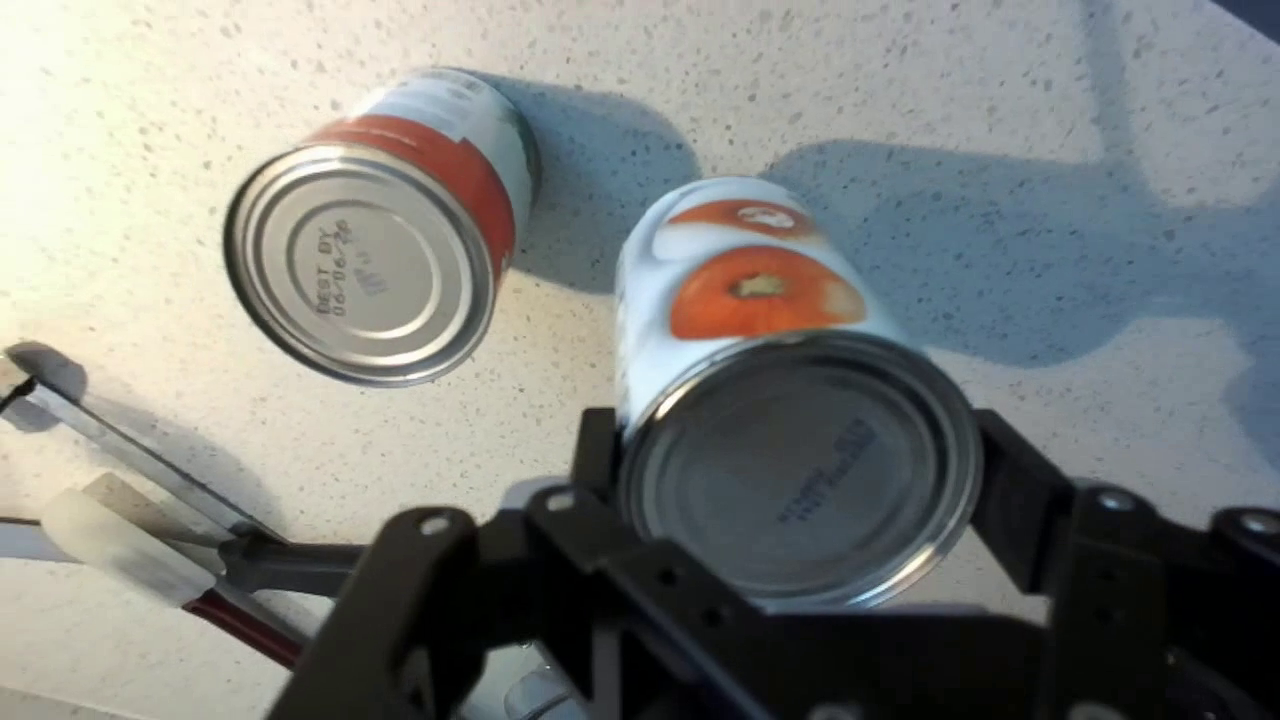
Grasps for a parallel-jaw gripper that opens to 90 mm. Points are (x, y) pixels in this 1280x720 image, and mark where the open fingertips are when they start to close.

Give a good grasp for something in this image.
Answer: [[262, 137], [509, 318]]

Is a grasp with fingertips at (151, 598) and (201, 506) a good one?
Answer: Yes

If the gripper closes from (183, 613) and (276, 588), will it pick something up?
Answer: Yes

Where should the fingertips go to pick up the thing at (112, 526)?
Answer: [[203, 522], [347, 580]]

